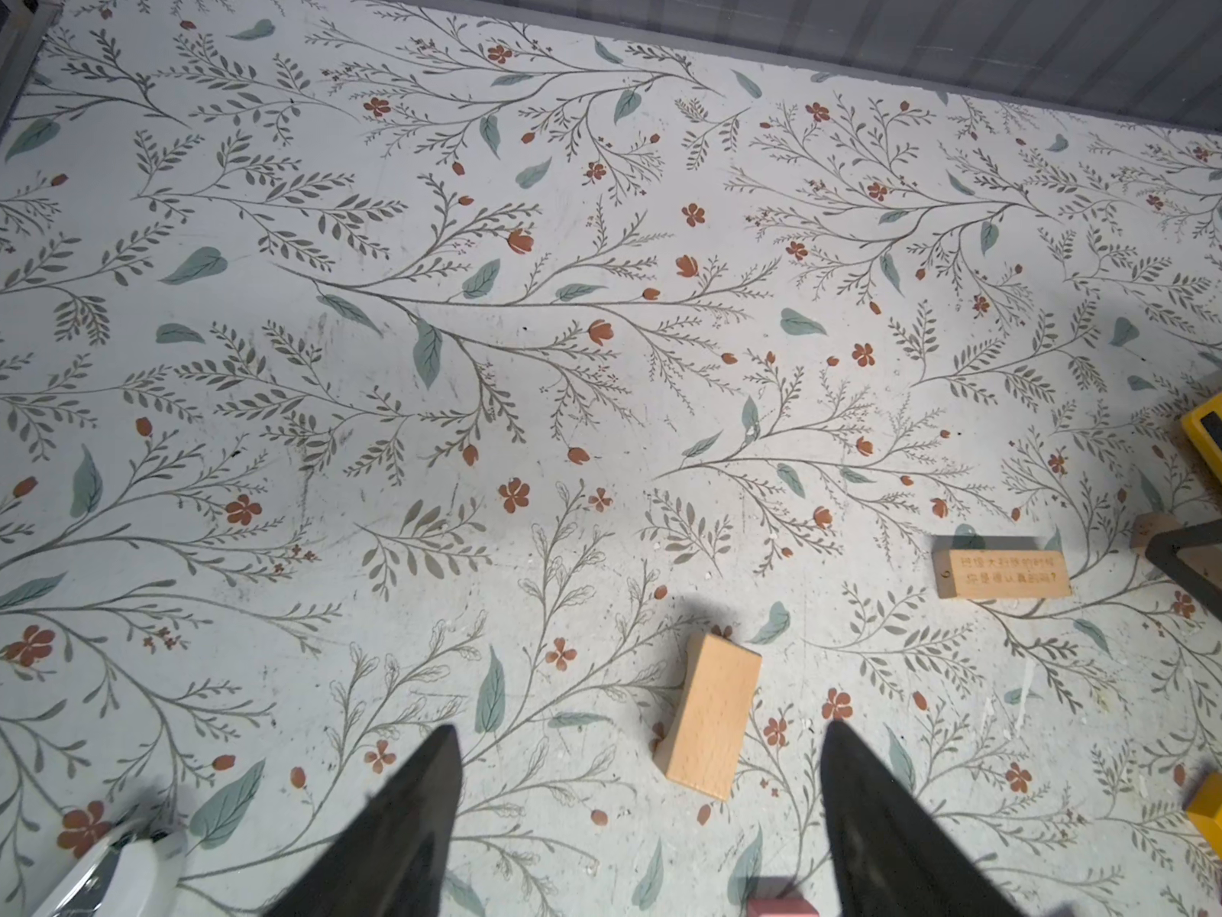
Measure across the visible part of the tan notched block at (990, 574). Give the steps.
Actual size: about 8.0 cm
Opposite edges: (935, 574), (1068, 574)
Size in the image = 1068 - 935 = 133 px
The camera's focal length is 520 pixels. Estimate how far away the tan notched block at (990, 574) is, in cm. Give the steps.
Depth = focal length * actual size / size in the image = 520 * 8.0 / 133 = 31.3 cm
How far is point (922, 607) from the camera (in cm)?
29.2
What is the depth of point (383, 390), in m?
0.279
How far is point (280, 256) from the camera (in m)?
0.291
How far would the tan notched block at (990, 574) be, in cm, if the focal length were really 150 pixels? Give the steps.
Depth = focal length * actual size / size in the image = 150 * 8.0 / 133 = 9.0 cm
